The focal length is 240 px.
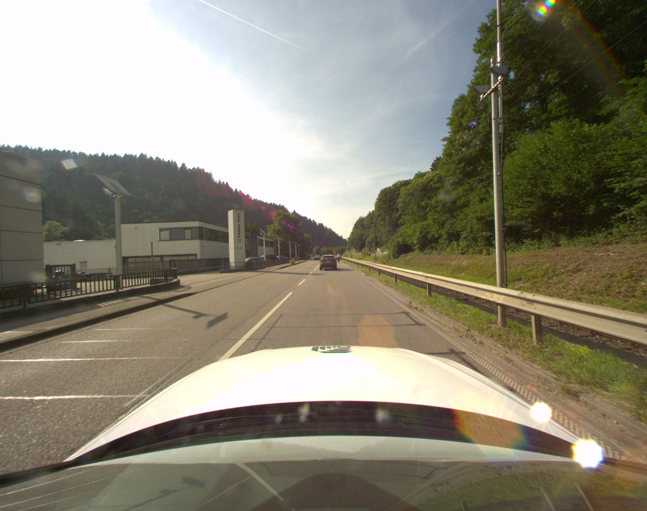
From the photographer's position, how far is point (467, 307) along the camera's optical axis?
20.0ft

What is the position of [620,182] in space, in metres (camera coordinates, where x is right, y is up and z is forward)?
(14.87, 3.59, 12.30)

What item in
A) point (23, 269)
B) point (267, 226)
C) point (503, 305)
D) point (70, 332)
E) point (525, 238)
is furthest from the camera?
point (267, 226)

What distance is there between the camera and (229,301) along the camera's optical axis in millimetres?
8250

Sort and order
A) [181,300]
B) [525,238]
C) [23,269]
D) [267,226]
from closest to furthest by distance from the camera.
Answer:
[181,300]
[23,269]
[525,238]
[267,226]

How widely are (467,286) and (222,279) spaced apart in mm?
14804

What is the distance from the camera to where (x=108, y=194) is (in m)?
10.2

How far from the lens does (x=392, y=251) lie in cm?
4531

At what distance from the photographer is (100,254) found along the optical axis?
2996 cm

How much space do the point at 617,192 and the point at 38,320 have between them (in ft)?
74.8

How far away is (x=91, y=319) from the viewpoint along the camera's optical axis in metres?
5.66

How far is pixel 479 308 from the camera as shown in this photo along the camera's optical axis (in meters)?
5.86

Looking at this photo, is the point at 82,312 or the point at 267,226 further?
the point at 267,226

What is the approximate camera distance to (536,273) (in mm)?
13644

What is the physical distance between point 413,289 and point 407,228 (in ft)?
110

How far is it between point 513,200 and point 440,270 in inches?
386

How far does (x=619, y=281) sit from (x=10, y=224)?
2760cm

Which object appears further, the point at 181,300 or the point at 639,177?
the point at 639,177

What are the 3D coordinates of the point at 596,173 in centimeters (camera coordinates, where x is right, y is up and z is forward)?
(1379, 412, 1245)

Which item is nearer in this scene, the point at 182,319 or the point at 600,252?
the point at 182,319

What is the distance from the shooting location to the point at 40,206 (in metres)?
13.4

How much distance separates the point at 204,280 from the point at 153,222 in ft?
66.8

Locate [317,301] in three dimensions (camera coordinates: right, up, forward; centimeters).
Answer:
(-36, -154, 796)
